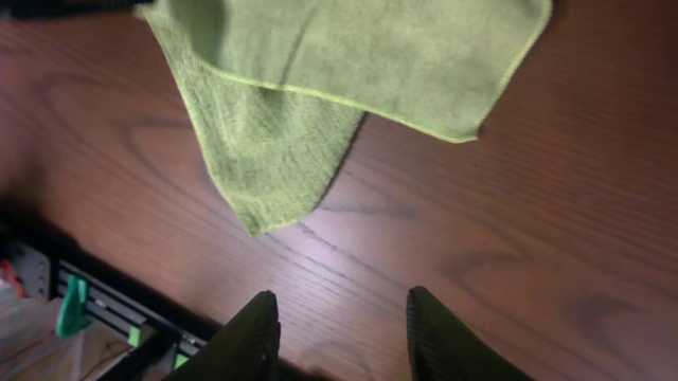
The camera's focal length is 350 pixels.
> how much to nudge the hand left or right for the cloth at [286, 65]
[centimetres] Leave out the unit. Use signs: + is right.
-3.7
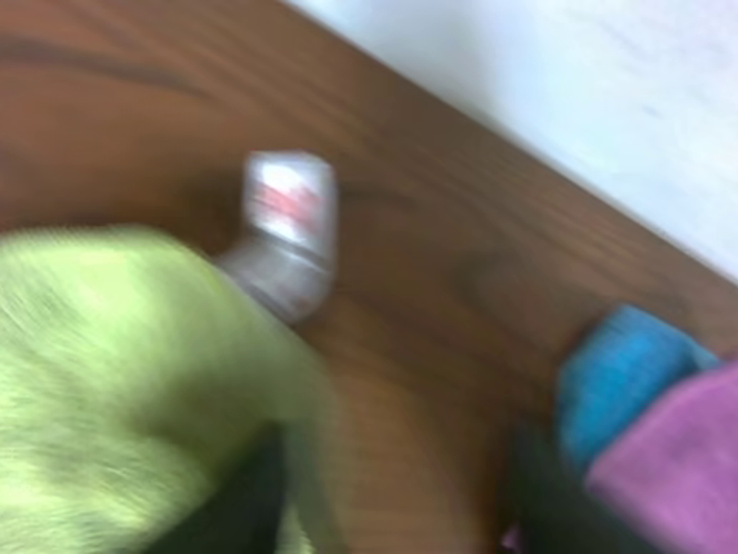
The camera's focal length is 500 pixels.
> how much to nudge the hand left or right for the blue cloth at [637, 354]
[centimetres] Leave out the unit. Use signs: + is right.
+14.0
